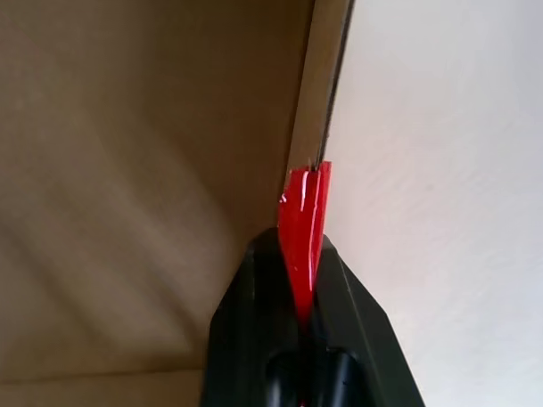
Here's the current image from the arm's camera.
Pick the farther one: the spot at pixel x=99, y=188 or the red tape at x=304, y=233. spot at pixel x=99, y=188
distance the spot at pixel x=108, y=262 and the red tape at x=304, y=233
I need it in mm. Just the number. 91
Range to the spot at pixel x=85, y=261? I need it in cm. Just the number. 12.5
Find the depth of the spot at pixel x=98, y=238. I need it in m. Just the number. 0.123
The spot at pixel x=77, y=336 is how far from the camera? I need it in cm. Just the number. 13.0
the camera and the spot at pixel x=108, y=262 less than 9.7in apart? yes
